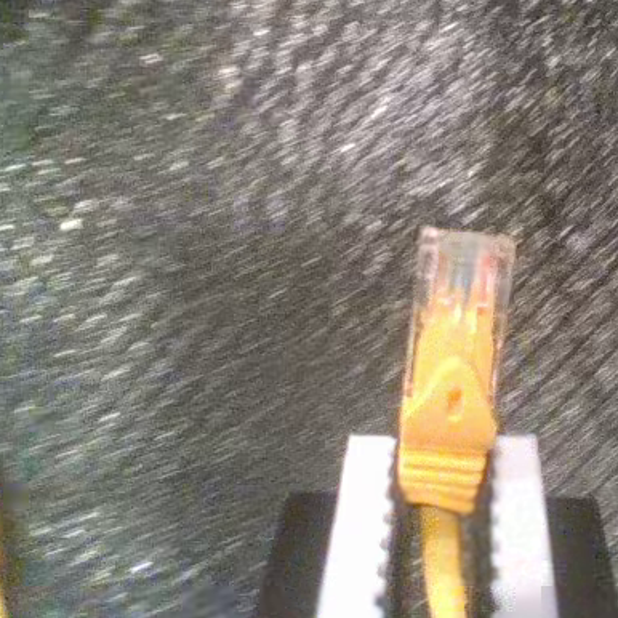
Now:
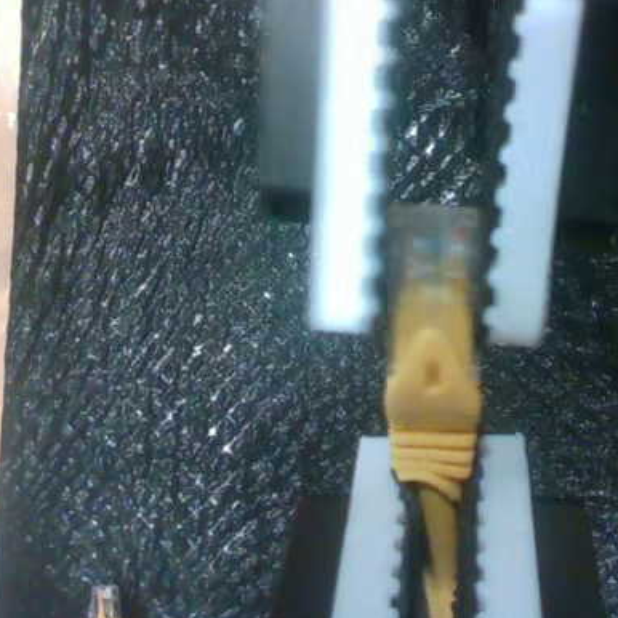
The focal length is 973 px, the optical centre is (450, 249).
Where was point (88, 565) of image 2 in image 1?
out of view
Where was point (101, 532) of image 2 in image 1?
out of view
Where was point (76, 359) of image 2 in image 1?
out of view
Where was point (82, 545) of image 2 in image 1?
out of view
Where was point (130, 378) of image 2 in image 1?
out of view
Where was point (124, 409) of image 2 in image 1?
out of view
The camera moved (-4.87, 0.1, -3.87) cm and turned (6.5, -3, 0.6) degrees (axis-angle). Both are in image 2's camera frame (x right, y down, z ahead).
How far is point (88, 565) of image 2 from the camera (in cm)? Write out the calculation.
In image 1: out of view, so can't triangulate
Estimated depth ≈ 38.8 cm
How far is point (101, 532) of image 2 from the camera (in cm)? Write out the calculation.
In image 1: out of view, so can't triangulate
Estimated depth ≈ 38.8 cm
